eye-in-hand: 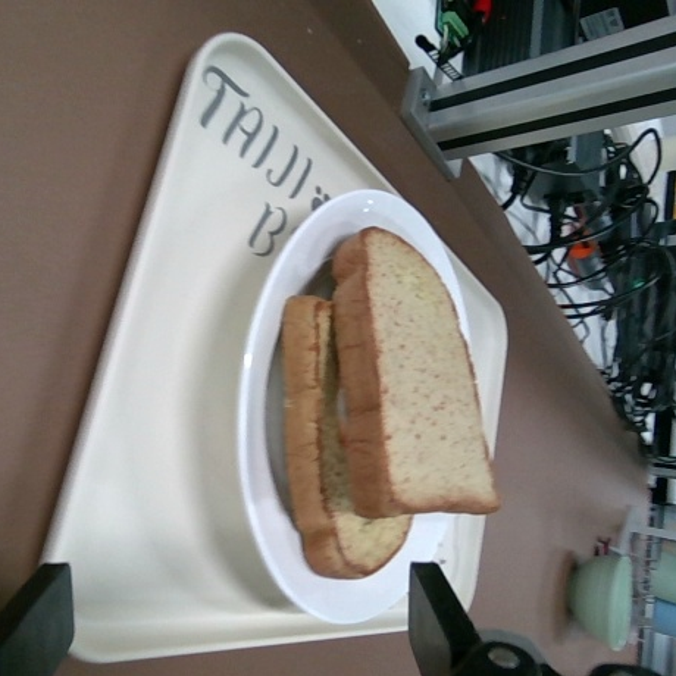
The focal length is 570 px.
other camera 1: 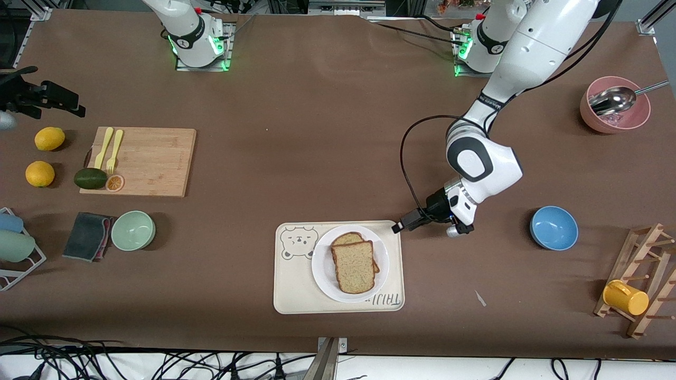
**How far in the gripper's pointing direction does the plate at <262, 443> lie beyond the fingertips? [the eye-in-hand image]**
111 millimeters

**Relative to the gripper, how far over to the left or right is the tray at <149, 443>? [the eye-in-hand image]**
left: 42 millimeters

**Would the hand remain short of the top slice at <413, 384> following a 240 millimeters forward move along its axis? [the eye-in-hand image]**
no

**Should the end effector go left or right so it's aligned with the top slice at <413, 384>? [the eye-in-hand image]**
right

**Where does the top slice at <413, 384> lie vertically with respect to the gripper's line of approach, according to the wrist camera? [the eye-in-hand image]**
up: 41 millimeters

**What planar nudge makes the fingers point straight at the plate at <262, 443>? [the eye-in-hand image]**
right: 2 millimeters, then up: 12 millimeters

